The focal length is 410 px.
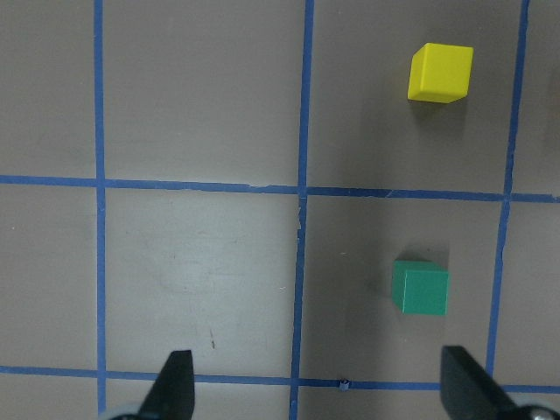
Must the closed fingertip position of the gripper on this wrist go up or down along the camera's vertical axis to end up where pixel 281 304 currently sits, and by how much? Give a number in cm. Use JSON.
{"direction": "down", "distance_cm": 5.6}

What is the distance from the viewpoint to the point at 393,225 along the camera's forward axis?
48.5 cm

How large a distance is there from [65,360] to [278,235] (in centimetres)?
30.9

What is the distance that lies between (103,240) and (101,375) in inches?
6.77

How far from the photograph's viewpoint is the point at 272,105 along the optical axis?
47.1 cm

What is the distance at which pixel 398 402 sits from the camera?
0.508m

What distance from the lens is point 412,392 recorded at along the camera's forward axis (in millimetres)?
507

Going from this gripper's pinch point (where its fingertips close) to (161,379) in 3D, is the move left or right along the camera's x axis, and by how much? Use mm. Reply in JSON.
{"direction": "left", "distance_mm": 49}

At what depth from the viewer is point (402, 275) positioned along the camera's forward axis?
45.4 cm

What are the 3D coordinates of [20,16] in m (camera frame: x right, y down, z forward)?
(-0.300, -0.224, 0.461)

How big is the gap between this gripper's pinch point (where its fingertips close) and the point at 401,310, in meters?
0.317

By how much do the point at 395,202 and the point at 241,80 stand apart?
0.754 feet

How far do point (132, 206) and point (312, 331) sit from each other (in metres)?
0.265

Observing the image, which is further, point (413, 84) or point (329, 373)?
point (329, 373)

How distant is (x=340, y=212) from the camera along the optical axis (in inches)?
19.05

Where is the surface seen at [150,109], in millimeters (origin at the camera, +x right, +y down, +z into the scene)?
(-153, -119, 472)

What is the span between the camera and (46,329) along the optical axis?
0.500 metres

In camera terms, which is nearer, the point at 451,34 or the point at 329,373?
the point at 451,34

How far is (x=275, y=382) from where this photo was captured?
0.506 meters

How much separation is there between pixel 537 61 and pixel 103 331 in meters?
0.607

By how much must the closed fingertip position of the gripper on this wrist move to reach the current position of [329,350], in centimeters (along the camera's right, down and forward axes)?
(4.6, 11.4, 34.1)

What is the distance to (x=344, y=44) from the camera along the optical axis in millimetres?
464

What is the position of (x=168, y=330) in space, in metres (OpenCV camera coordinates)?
(-0.140, 0.146, 0.500)

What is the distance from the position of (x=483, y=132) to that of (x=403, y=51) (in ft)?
0.435
